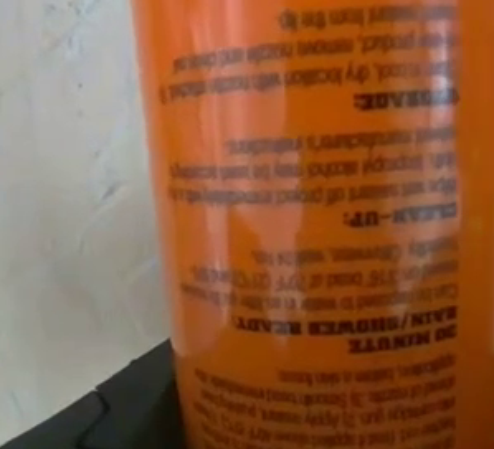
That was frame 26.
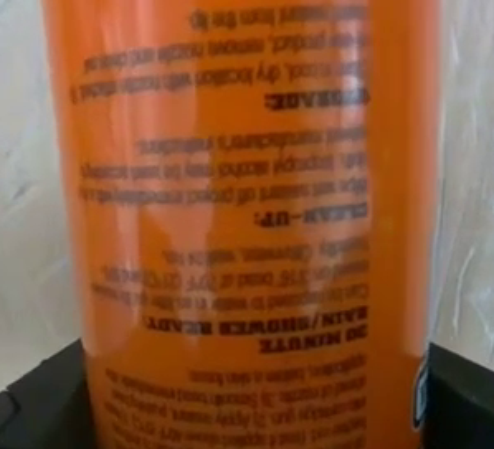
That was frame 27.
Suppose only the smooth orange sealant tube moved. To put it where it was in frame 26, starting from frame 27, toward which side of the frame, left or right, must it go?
Right.

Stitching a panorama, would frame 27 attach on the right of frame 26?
Yes.

